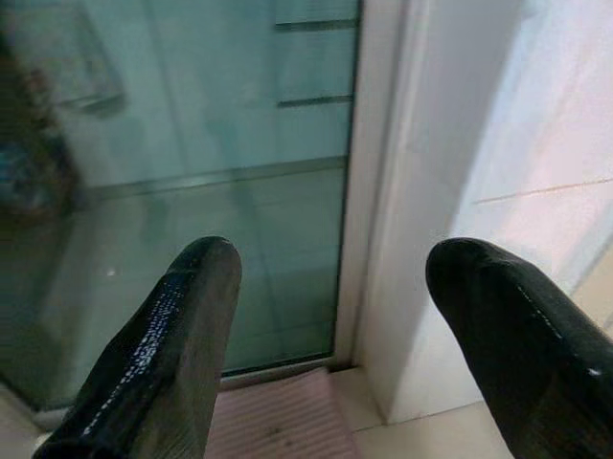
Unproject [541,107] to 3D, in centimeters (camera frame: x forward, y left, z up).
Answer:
(33.8, -20.5, 10.3)

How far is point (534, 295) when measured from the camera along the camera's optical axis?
0.219ft

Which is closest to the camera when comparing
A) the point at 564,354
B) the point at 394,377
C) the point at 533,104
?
the point at 564,354

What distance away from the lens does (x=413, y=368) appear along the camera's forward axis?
62.0cm

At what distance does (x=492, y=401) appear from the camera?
3.13 inches

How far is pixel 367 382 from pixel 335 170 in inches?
19.99

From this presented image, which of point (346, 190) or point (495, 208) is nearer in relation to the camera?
point (495, 208)

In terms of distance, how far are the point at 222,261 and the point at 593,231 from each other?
1.766 feet

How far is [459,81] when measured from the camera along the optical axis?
1.171 ft

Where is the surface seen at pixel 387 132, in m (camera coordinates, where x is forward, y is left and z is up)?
(0.487, -0.101, 0.116)

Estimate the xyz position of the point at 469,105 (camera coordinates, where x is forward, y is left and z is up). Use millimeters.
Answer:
(347, -146, 107)

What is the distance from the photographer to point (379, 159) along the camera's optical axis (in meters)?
0.519

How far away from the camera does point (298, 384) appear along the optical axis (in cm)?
83.0

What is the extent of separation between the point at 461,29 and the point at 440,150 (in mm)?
114

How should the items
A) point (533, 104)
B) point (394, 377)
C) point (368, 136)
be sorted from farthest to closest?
1. point (394, 377)
2. point (368, 136)
3. point (533, 104)

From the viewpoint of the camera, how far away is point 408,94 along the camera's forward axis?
1.451 ft

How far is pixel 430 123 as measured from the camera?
1.356 feet

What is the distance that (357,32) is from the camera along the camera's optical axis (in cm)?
43.6

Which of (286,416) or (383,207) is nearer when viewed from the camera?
(383,207)

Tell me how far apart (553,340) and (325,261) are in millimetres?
630

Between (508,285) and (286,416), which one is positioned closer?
(508,285)

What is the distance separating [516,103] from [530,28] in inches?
2.39

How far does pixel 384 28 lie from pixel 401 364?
502 millimetres
